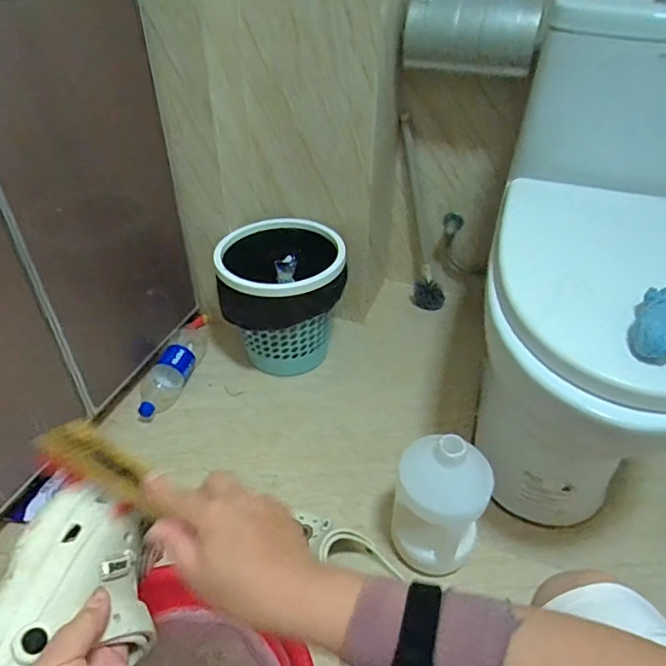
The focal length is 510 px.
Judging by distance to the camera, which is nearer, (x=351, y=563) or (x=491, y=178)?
(x=351, y=563)

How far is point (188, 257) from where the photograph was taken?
1.181 meters

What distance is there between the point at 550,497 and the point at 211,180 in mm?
857

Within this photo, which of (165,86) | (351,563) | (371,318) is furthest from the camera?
(371,318)

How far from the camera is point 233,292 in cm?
103.5

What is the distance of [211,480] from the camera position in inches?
15.46

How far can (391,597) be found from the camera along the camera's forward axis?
31.8 cm

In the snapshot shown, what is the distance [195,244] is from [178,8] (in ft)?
1.510

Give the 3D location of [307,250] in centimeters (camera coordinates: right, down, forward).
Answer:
(-5.9, -19.3, 118.5)

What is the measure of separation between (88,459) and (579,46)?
1255mm

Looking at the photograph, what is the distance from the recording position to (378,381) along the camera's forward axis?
113.6cm

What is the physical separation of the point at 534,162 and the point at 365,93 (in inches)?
29.99

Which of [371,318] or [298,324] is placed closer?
[298,324]

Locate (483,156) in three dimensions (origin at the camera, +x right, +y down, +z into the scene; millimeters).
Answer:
(328, -383, 1098)

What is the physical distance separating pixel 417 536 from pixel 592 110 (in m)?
1.035

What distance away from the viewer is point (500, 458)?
0.870 metres

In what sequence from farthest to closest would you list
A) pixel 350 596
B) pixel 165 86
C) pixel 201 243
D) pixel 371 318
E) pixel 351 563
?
1. pixel 371 318
2. pixel 201 243
3. pixel 165 86
4. pixel 351 563
5. pixel 350 596

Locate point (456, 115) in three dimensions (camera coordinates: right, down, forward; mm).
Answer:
(264, -466, 1083)

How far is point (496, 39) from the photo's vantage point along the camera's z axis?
35.47 inches

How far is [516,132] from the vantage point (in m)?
1.002

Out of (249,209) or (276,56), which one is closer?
(276,56)

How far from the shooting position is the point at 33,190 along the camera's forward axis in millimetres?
916

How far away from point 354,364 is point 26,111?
793 mm
